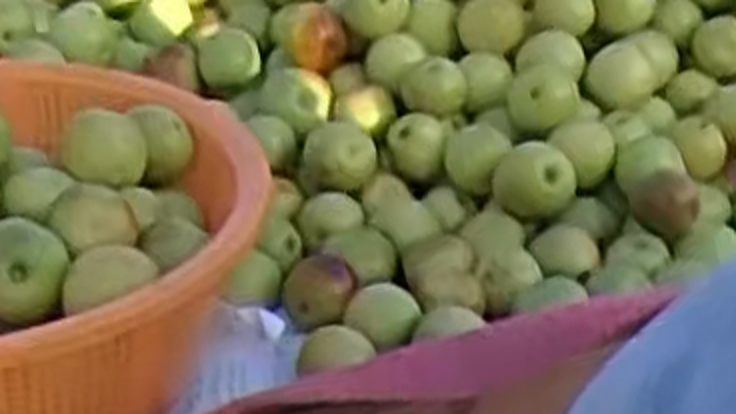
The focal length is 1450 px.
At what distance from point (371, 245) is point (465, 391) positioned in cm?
13.4

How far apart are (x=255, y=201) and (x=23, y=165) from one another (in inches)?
3.67

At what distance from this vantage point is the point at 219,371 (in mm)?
594

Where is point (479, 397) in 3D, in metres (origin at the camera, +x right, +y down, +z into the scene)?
(0.043, 0.073, 0.553)

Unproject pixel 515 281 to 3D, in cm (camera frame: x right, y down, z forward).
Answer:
(6.5, 3.3, 64.1)

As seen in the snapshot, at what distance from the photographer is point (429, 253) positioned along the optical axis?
0.665 m

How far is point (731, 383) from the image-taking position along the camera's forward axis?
1.299 feet

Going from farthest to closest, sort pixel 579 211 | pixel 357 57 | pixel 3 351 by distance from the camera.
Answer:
pixel 357 57 → pixel 579 211 → pixel 3 351

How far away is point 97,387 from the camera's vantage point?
1.585 ft

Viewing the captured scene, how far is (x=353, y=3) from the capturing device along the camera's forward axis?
757 mm

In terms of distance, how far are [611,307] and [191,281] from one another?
0.576 feet

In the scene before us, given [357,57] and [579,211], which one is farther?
[357,57]

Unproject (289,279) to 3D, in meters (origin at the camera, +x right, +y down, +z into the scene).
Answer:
(-0.035, 0.032, 0.641)

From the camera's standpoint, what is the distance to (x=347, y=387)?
529mm

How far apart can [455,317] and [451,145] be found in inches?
5.27

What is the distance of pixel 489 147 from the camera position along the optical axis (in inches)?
27.94

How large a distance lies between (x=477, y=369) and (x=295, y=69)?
0.779ft

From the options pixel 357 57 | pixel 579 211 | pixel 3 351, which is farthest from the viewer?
pixel 357 57

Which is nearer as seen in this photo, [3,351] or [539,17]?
[3,351]

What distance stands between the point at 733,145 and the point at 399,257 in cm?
18.8

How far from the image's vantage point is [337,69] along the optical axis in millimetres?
753

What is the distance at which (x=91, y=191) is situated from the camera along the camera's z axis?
0.542 meters

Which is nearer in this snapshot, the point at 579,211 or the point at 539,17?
the point at 579,211
